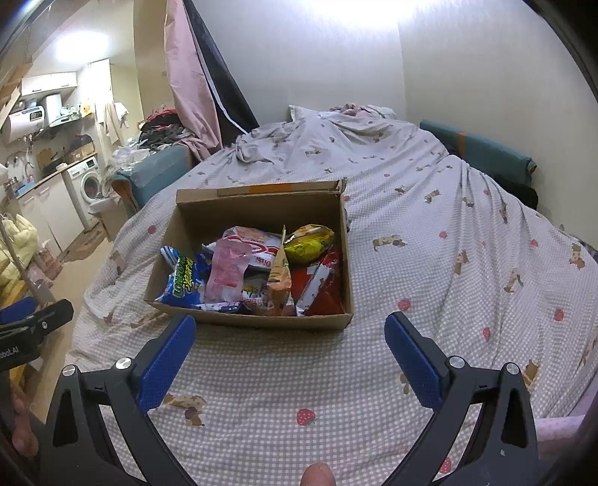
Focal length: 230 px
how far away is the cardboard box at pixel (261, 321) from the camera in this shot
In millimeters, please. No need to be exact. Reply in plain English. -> The scene depth at the cardboard box at pixel (261, 321) is 265 mm.
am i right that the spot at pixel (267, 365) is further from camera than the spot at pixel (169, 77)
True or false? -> false
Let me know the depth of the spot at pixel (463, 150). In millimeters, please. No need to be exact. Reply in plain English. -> The z-distance from the camera to the spot at pixel (463, 150) is 906 mm.
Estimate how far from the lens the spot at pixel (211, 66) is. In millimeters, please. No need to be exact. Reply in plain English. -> The range from the camera to the spot at pixel (211, 66) is 1013 mm.
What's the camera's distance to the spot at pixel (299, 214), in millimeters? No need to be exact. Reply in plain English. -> From where the picture was taken, the spot at pixel (299, 214) is about 375 mm away.
